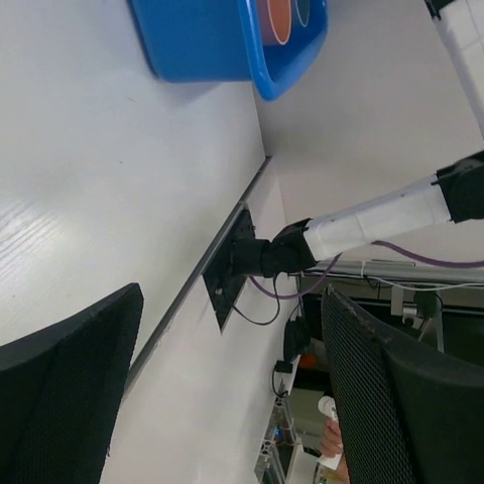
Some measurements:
The gap between the jaw tips and the pink cup near (268, 17) is about 40 cm.
